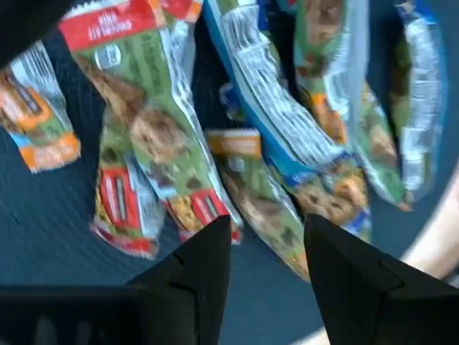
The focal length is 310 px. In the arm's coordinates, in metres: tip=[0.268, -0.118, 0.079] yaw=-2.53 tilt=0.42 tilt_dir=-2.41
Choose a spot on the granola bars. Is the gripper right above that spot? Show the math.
Granola bars: pixel (250, 144)
Where the gripper would land: (218, 182)
Offset right in the image: about 0.018 m
Offset up in the image: about 0.018 m
Image right, in the arm's axes = (cos(yaw), sin(yaw)) = (cos(-2.53), sin(-2.53)) = (-0.819, -0.574)
Image up, in the arm's axes = (-sin(yaw), cos(yaw)) = (0.574, -0.819)
Move = offset right * image right + offset up * image up = 0.018 * (-0.819, -0.574) + 0.018 * (0.574, -0.819) = (-0.004, -0.025) m
Target = tip + move = (0.268, -0.118) + (-0.004, -0.025) = (0.264, -0.143) m
Length of the move = sqrt((-0.004)^2 + (-0.025)^2) = 0.025 m
Lined up (within 0.02 m)? 0.025 >= 0.02, so no
